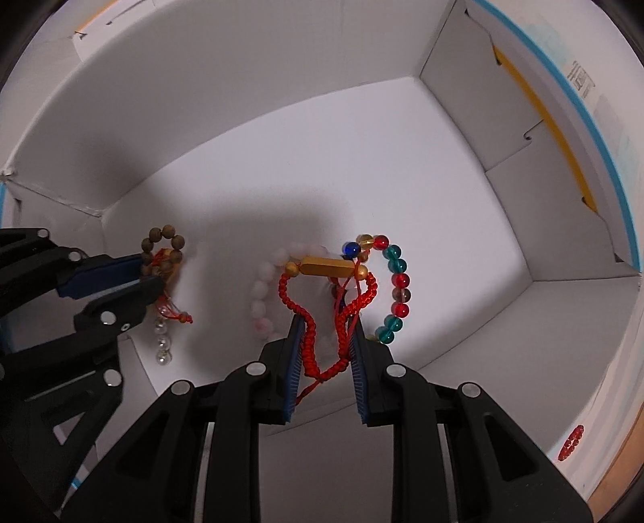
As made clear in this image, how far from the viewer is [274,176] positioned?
15.9 centimetres

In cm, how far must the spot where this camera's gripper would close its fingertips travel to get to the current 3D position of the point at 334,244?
5.5

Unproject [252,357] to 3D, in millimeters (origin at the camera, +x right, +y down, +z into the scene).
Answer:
(-49, 62, 147)

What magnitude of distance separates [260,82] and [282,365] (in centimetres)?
16.7

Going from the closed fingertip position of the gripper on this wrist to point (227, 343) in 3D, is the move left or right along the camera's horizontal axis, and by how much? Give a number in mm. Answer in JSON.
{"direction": "left", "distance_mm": 67}

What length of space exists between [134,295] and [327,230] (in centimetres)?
12.0

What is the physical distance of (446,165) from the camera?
0.17 m

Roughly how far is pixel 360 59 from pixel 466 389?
0.21 meters

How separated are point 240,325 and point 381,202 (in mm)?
123

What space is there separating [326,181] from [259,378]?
13.0 centimetres

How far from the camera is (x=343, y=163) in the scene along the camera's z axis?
163mm

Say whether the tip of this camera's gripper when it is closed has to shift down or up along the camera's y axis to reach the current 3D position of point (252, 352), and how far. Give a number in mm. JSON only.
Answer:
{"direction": "down", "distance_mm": 22}

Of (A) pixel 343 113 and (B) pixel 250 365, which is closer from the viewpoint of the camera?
(B) pixel 250 365

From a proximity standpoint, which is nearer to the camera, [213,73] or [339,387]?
[213,73]

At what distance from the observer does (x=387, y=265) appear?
6.17 inches

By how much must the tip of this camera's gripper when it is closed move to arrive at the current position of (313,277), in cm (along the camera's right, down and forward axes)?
(-1.0, -2.7, 2.4)

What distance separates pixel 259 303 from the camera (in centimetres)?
15.0

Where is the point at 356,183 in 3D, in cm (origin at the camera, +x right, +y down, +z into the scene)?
(1.9, -5.3, 16.2)

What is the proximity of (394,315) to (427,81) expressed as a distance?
0.677 ft

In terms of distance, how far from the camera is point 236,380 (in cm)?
7.1

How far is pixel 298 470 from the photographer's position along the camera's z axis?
98 mm

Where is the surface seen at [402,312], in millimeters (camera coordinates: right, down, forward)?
(47, 32, 149)

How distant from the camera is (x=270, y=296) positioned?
0.15m

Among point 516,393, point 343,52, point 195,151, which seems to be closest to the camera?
point 516,393

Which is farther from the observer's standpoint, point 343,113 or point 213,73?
point 343,113

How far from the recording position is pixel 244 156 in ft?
0.52

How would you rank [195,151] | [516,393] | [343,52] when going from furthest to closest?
[195,151], [343,52], [516,393]
